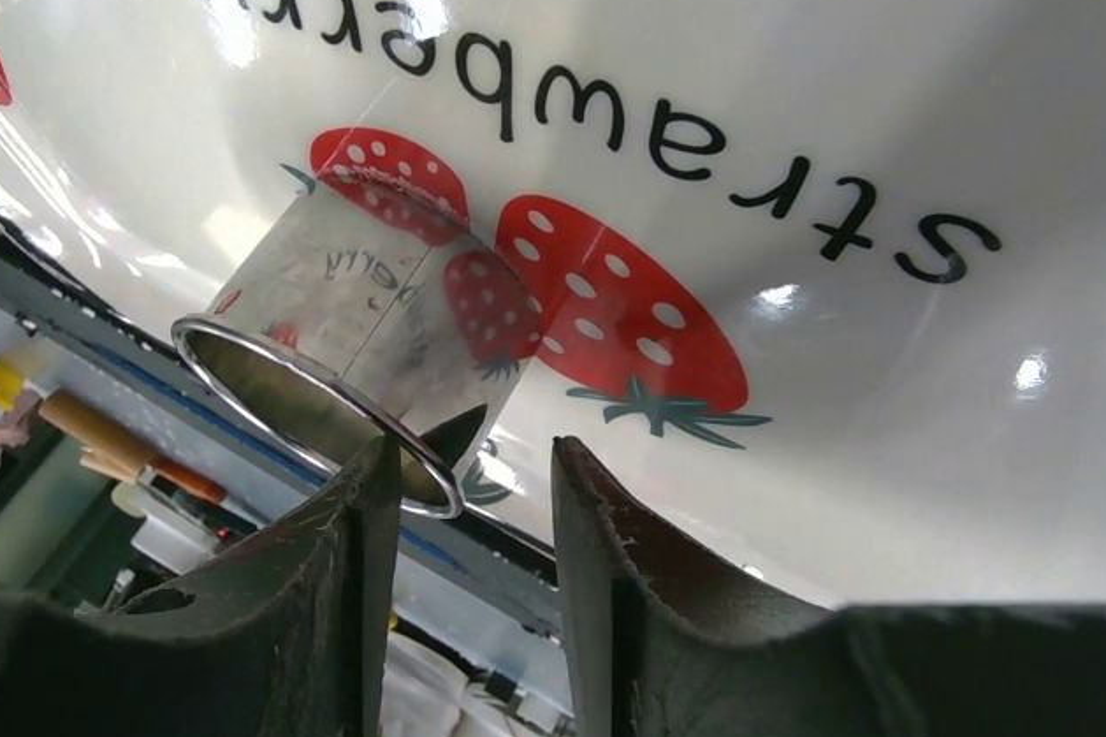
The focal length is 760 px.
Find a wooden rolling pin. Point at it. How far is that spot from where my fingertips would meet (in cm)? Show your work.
Where the fingertips would meet: pixel (476, 450), depth ≈ 14.9 cm
Wooden rolling pin: pixel (125, 452), depth ≈ 69.9 cm
Forward = object depth - fingertip depth = 69.9 - 14.9 = 55.0 cm
Right of the fingertips ≈ -33.9 cm
Down from the fingertips ≈ 7.9 cm
Distance = √(forward² + right² + down²) = √(55.0² + (-33.9)² + 7.9²) = 65.1 cm
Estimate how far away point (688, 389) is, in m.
0.135
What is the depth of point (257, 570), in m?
0.082
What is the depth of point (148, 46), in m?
0.131
